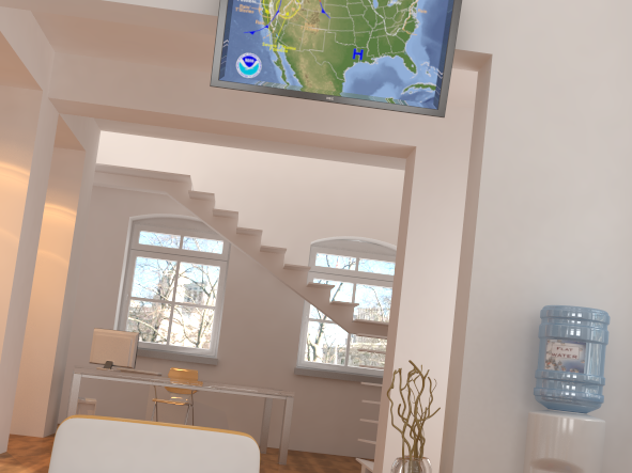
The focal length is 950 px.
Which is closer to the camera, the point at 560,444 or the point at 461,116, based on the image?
the point at 560,444

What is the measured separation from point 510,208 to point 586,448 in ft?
4.77

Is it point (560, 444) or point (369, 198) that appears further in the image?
point (369, 198)

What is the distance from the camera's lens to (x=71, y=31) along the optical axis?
24.4 feet

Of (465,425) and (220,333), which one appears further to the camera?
(220,333)

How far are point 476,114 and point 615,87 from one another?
2.76 feet

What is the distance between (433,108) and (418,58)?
0.30 m

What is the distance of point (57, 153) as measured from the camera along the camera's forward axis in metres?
9.94

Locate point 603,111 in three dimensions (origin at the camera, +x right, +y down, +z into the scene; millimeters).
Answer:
(1736, -754, 5759)

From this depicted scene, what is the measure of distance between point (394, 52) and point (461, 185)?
2.80m

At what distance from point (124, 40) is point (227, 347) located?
515cm

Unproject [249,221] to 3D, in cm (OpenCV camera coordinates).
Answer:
(-84, -19, 1195)

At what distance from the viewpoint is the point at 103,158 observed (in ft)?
39.1

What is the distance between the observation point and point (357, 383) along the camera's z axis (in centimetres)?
1179

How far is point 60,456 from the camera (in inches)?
160

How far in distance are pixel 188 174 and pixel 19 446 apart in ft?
14.8

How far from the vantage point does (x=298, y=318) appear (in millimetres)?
11836

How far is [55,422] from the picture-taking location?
398 inches

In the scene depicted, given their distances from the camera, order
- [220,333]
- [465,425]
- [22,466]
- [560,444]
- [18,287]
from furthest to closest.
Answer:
[220,333] > [18,287] > [22,466] > [465,425] > [560,444]

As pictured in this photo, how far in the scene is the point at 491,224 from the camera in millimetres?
5608

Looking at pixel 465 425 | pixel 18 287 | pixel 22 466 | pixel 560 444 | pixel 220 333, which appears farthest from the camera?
pixel 220 333

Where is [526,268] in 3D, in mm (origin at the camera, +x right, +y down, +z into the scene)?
(1239, 189, 5591)

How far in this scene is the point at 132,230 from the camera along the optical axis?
479 inches
